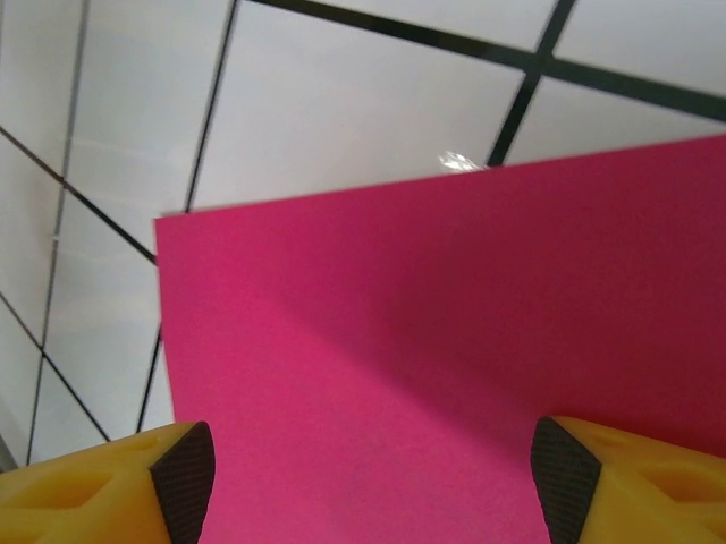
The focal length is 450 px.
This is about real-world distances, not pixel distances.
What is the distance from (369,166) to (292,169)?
2.7 centimetres

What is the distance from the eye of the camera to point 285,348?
138 millimetres

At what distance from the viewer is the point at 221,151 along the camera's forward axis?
0.487 ft

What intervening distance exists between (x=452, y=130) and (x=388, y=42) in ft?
0.095

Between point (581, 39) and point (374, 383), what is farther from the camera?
point (374, 383)

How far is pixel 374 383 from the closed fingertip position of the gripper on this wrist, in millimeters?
28

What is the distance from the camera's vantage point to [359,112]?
0.116m

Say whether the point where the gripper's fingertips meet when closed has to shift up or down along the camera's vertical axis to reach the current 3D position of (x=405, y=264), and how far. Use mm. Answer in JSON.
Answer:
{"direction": "up", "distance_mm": 37}

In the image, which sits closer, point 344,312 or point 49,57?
point 344,312

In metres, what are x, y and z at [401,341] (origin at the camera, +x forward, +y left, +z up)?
(0.114, -0.010, -0.016)

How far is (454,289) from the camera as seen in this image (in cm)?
10.5

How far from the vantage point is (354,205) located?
0.391 feet

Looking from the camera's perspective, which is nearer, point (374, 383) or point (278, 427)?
point (374, 383)

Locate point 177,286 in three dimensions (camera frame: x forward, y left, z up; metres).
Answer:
(0.169, 0.070, -0.004)

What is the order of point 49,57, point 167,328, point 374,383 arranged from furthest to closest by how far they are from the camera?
point 49,57 > point 167,328 > point 374,383

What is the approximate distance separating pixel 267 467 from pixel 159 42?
0.515ft

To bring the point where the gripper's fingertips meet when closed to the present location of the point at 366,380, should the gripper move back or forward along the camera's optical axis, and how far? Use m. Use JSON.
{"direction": "forward", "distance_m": 0.028}

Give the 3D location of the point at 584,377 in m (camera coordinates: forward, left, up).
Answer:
(0.089, -0.045, -0.020)

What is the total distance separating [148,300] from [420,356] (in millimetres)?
125

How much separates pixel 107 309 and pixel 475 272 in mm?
176

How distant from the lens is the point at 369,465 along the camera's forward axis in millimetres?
123

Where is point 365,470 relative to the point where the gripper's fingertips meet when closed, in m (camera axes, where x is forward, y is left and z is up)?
(0.031, 0.001, -0.020)

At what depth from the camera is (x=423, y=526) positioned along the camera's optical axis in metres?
0.115

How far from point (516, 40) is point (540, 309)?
0.185ft

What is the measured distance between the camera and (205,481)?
91 mm

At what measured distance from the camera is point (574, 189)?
0.088 m

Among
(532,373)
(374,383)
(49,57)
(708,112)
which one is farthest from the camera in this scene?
(49,57)
